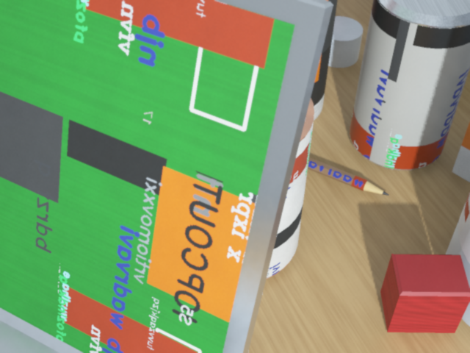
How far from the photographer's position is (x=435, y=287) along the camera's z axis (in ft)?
1.135

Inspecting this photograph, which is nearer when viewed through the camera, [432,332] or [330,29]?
[432,332]

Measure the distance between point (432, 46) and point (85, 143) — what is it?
0.684 ft

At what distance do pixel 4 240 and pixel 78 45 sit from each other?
0.392 feet

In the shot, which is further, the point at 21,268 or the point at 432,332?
the point at 432,332

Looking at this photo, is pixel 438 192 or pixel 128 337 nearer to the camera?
pixel 128 337

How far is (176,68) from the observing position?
0.252m

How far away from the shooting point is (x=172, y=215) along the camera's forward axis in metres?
0.279

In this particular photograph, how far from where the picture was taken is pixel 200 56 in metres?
0.245

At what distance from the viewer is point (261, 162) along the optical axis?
0.250 m

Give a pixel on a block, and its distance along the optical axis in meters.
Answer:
(424, 293), 0.344 meters

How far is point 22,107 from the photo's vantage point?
29.5 cm

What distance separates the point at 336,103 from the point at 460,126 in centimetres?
9.2

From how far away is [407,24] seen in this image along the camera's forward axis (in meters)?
0.376

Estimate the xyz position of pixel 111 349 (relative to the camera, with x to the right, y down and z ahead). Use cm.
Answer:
(-6.1, 8.5, 32.8)

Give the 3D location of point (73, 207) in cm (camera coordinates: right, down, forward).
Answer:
(-7.3, 1.4, 30.3)

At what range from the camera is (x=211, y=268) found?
280mm

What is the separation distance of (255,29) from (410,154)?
23.9 centimetres
